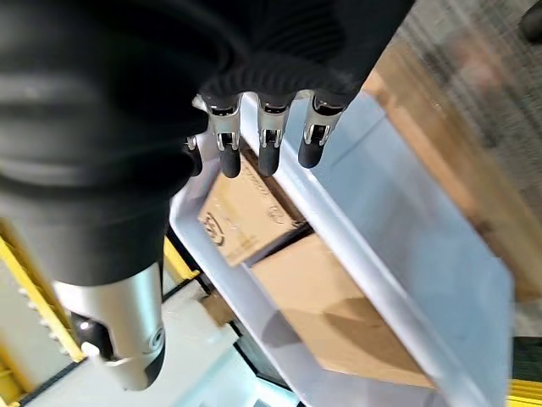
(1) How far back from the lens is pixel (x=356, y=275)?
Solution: 24.2cm
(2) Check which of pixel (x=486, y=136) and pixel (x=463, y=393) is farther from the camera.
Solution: pixel (x=486, y=136)
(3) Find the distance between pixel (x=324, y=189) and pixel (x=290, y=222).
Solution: 9.1cm
